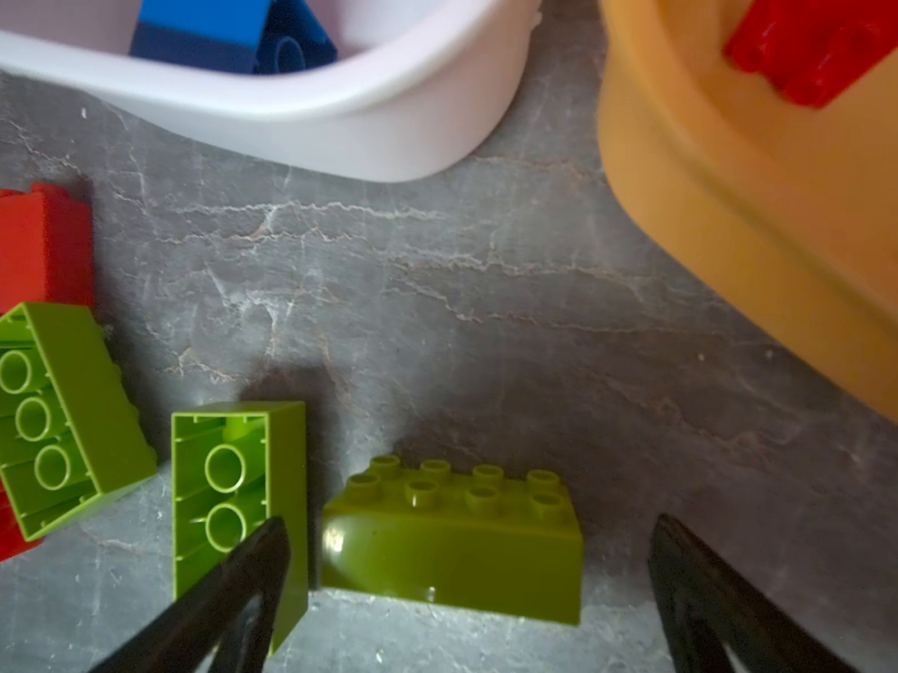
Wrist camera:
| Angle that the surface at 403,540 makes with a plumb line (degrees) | 89 |
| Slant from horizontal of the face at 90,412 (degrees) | 85 |
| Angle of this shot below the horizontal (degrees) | 80 |
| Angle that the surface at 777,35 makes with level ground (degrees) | 84 |
